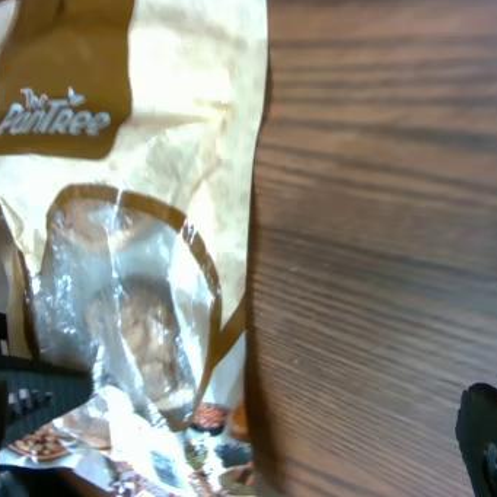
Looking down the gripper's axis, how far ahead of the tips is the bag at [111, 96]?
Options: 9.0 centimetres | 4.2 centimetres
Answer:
9.0 centimetres
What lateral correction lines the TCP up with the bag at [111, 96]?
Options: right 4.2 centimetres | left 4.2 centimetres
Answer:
left 4.2 centimetres
